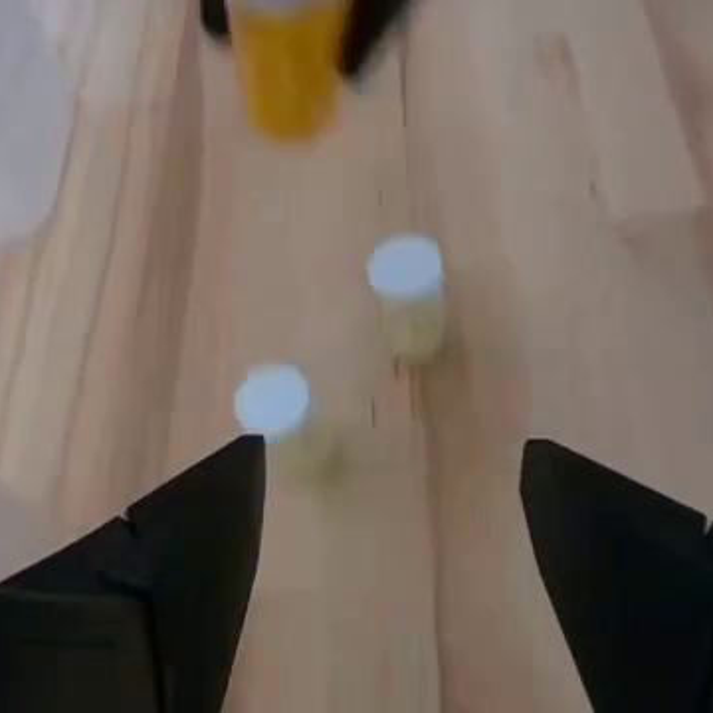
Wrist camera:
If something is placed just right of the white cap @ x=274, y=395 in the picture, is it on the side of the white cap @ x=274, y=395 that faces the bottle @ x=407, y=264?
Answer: yes
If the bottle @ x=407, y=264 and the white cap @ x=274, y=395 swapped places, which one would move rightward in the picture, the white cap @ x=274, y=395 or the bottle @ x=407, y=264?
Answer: the white cap
